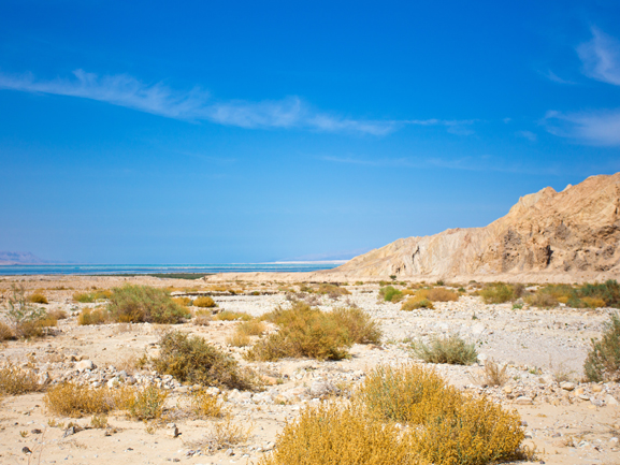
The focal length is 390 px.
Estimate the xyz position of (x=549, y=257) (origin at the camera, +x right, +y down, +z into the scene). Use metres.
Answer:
(29.77, 3.09, 47.92)

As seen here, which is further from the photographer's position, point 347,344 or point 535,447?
point 347,344

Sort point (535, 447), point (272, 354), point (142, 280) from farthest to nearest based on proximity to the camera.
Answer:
point (142, 280), point (272, 354), point (535, 447)

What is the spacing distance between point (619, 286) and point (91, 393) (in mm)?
24580

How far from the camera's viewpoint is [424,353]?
9881mm

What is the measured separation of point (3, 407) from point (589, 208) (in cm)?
5721

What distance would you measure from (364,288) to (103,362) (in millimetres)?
36228

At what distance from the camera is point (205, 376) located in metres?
7.49

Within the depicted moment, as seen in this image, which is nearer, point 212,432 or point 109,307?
point 212,432

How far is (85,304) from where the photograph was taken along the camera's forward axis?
2510 cm

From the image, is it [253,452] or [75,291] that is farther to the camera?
[75,291]

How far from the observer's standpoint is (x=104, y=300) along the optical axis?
27207 millimetres

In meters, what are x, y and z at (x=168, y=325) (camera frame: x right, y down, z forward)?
(-5.45, 3.61, 15.43)

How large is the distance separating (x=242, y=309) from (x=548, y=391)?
61.7 feet

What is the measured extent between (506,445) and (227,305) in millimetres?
23958

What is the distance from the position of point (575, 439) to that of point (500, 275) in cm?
5011

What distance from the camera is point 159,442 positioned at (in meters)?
4.88

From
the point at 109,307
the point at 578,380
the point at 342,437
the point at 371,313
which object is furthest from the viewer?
the point at 371,313

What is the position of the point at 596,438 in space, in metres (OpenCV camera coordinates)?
(3.55, 2.56, 4.76)

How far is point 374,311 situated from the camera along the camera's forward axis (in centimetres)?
2121

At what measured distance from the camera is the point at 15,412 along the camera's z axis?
5741 millimetres

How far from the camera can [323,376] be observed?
802cm

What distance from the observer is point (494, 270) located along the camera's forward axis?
5299 cm
